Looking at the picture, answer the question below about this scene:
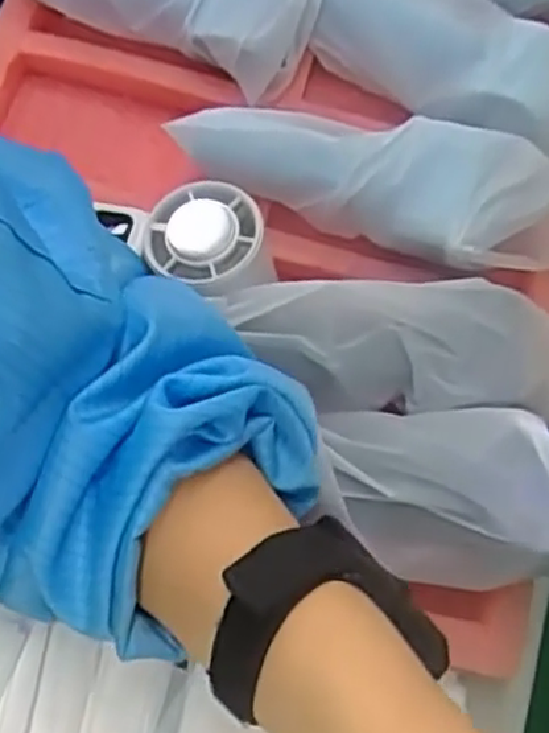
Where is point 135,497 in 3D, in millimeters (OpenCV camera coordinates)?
(-47, 44, 295)

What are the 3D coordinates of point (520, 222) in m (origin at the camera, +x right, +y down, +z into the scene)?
(0.116, -0.068, 0.421)

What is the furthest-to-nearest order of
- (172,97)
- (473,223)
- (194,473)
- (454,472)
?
(172,97) > (473,223) > (454,472) > (194,473)

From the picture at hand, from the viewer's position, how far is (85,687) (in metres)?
0.375

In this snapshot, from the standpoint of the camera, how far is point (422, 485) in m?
0.367

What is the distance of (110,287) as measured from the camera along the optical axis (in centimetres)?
31.8

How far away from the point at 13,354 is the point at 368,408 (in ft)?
0.610

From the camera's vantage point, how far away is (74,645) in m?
0.373

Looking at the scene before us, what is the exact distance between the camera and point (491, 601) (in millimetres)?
392

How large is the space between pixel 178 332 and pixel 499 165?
0.180m

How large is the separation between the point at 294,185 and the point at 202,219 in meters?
0.061

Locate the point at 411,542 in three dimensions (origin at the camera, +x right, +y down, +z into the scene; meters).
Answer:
(0.058, 0.074, 0.378)

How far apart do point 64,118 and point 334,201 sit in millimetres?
172

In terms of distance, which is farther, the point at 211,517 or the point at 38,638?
the point at 38,638

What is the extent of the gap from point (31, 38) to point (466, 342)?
284 mm

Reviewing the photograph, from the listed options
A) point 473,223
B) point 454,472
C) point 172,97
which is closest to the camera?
point 454,472

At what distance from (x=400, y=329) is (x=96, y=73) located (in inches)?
8.81

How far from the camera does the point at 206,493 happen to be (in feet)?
1.006

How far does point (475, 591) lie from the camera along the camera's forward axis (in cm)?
38.8

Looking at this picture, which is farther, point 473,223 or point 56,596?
point 473,223

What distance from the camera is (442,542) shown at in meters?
0.372

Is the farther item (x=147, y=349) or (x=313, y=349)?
(x=313, y=349)

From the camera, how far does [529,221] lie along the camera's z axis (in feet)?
1.391
